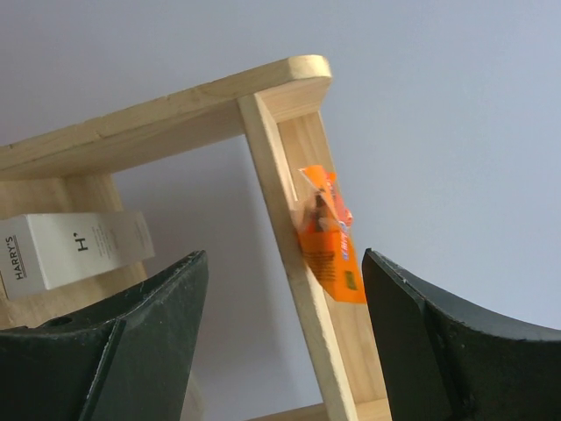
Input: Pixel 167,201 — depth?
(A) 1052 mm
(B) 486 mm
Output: B
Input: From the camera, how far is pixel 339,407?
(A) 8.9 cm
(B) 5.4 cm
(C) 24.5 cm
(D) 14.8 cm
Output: C
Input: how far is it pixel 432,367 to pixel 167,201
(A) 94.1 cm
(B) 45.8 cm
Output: B
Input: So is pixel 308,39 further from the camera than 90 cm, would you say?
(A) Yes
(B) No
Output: B
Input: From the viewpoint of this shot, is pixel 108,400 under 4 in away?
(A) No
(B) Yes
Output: B
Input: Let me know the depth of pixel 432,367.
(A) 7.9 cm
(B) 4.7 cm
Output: A
